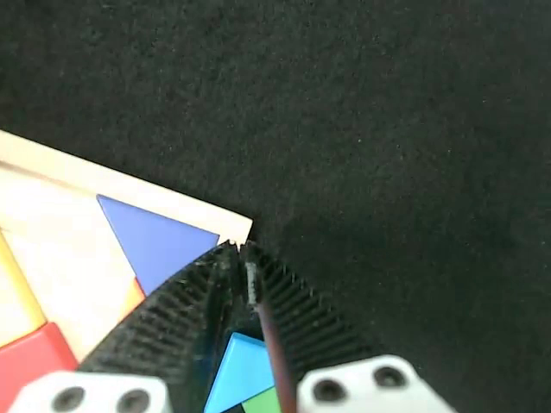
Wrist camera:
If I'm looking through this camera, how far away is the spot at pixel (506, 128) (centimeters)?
~17.2 centimeters
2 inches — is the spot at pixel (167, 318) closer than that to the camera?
no
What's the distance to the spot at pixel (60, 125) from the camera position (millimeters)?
~149 millimeters
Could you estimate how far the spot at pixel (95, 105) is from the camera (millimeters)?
~150 millimeters
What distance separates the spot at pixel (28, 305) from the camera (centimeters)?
~14.6 centimeters
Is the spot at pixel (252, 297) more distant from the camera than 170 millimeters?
no
